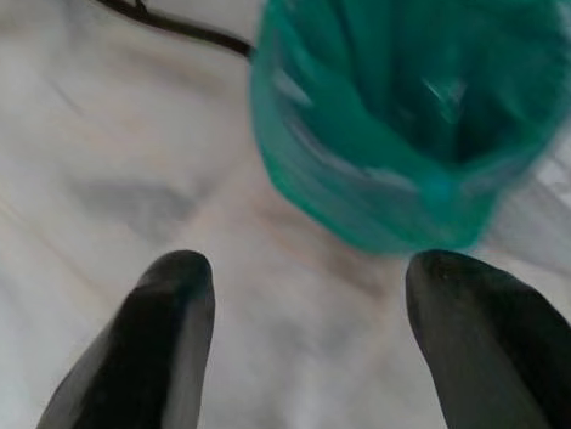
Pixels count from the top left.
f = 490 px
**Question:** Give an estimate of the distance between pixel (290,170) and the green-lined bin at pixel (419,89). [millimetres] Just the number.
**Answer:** 222

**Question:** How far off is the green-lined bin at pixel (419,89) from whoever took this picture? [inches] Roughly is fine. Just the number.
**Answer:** 23

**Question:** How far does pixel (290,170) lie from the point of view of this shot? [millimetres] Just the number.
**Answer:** 466

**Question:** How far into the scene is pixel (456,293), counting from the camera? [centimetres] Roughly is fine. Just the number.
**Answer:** 8

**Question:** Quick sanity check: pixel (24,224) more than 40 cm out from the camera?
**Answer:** yes

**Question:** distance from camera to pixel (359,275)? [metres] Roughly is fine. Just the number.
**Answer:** 0.68

